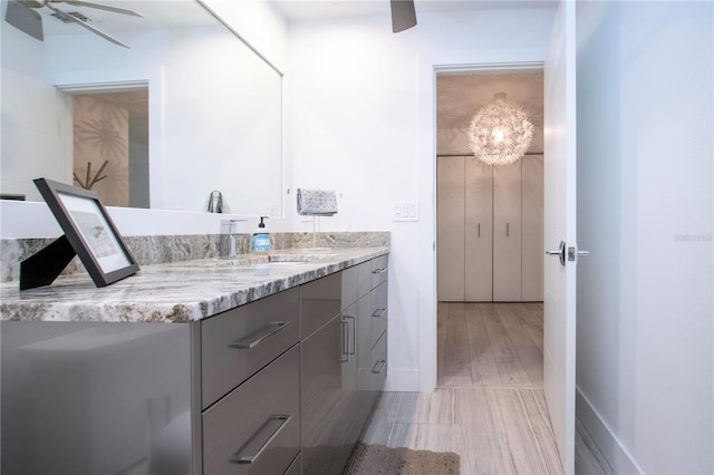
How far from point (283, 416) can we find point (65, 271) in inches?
27.5

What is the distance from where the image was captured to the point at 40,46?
3.68 ft

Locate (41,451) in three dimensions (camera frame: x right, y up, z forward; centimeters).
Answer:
(-52, -35, 72)

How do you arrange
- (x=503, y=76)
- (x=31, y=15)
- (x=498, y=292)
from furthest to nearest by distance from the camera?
(x=498, y=292) → (x=503, y=76) → (x=31, y=15)

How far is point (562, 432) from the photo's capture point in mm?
1805

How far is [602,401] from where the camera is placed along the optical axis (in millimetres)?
1955

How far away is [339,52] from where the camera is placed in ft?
9.20

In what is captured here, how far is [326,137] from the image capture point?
2828mm

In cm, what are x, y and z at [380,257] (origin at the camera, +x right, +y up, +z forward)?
(13, -11, 244)

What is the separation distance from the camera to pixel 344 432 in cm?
165

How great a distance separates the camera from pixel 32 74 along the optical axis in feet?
3.63

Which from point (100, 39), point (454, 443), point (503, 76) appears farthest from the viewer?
point (503, 76)

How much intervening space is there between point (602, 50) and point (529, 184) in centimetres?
398

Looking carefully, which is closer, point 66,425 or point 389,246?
point 66,425

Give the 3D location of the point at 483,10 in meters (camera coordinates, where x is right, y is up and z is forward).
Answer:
(0.77, 1.38, 2.66)

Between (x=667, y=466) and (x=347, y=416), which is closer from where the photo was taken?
(x=667, y=466)

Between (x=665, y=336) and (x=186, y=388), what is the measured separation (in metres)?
1.43

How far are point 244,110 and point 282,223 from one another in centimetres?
73

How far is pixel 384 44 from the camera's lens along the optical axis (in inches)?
109

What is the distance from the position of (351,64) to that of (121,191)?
183 centimetres

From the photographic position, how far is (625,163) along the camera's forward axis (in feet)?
5.57

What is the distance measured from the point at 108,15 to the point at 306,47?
65.6 inches

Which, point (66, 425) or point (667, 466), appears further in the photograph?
point (667, 466)
